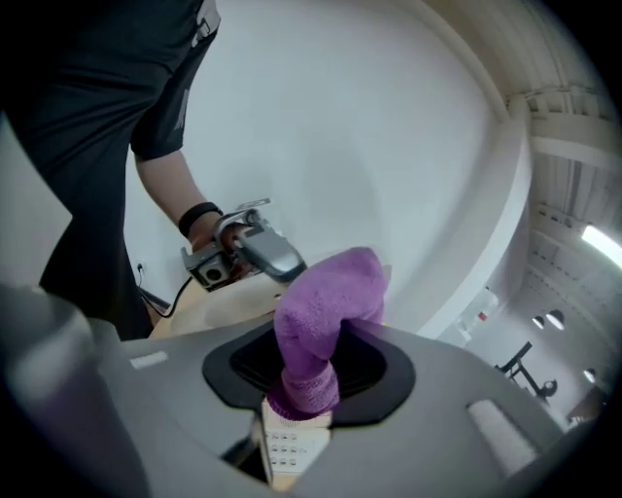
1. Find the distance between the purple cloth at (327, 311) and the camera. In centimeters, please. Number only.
8.2
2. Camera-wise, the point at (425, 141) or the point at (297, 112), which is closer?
point at (297, 112)
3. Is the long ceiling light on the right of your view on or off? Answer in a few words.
Switched on
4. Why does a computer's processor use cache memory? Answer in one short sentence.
Cache keeps frequently used data close to the processor so it can be reached faster than from main memory.
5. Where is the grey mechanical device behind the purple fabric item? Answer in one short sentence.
The grey mechanical device is in the person's hand.
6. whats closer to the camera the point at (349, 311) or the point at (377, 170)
point at (349, 311)
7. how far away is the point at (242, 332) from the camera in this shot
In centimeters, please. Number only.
7.2
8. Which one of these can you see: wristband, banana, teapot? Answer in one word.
Wristband
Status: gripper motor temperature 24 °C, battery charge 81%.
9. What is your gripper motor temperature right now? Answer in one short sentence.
My gripper motor temperature is 24 °C.
